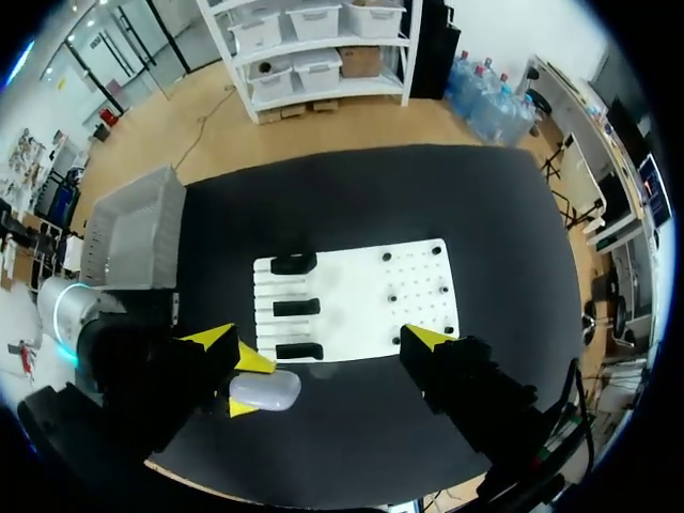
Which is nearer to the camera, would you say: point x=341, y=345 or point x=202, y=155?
Point x=341, y=345 is closer.

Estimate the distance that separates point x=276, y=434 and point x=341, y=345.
I'd say 0.188 metres.

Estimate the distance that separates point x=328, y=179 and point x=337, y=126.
Around 1.239 metres.

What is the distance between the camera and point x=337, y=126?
It's 1.383 metres away.

